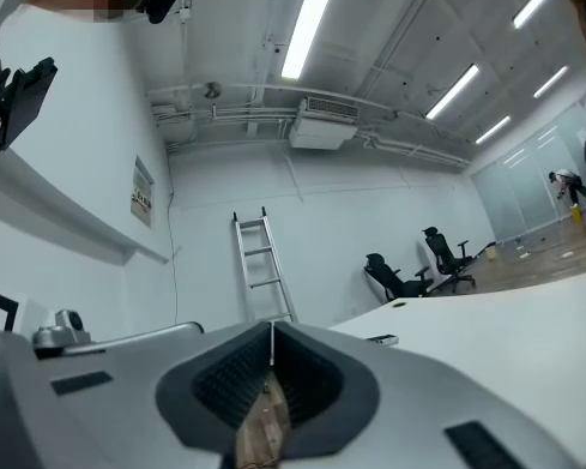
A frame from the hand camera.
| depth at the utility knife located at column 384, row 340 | 0.436 meters |
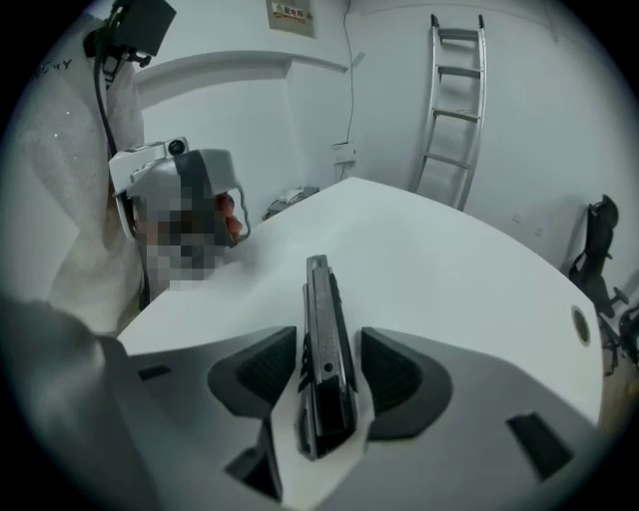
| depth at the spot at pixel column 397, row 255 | 0.164 meters |
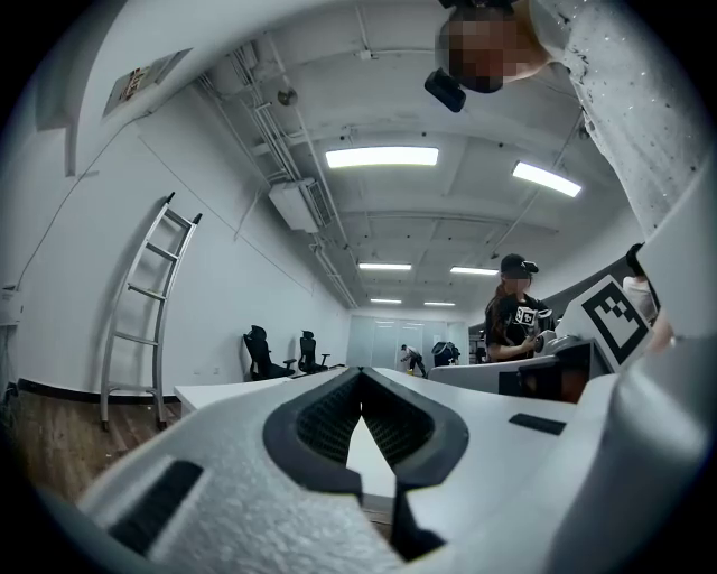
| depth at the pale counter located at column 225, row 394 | 0.383 meters |
